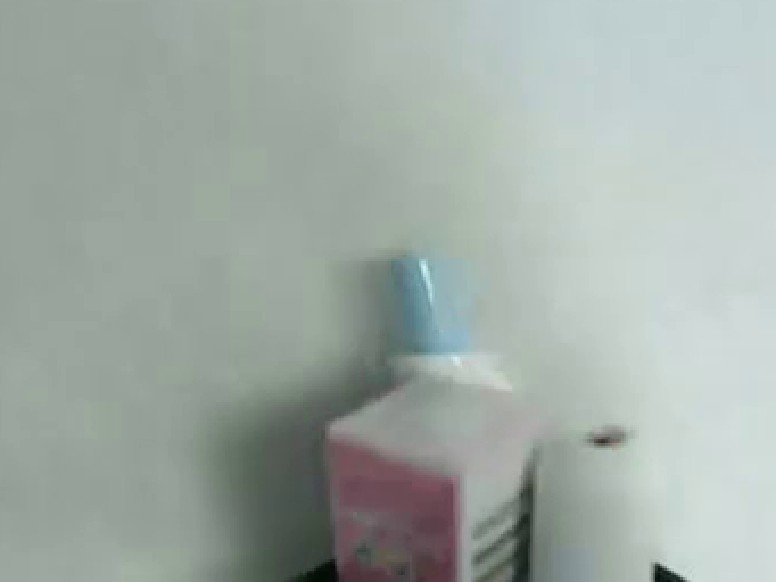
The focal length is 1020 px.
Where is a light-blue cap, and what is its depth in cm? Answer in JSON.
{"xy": [426, 285], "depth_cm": 12.1}
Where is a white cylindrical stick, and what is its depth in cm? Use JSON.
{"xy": [592, 524], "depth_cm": 10.4}
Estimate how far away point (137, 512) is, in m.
0.130
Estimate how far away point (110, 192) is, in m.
0.117
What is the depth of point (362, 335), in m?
0.123
